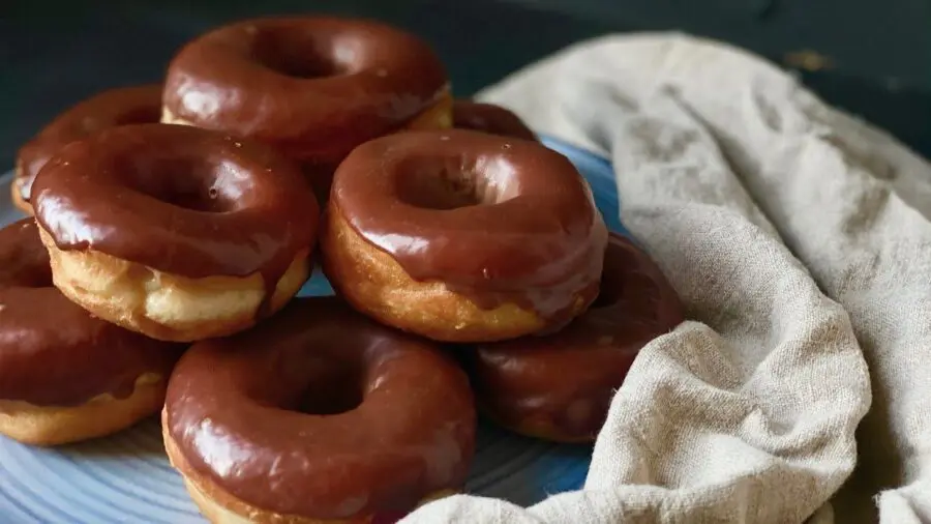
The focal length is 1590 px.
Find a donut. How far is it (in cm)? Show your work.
Location: (307, 85)
Edge pixels: (167, 83), (448, 89)
Size in pixels = sqrt((448 - 167)^2 + (89 - 83)^2) = 281 px
Actual size: about 8.9 cm
Distance = focal length * actual size / size in pixels = 1590 * 8.9 / 281 = 50.4 cm
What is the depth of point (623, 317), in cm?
47.2
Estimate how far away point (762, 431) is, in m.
0.432
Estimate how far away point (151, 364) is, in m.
0.456
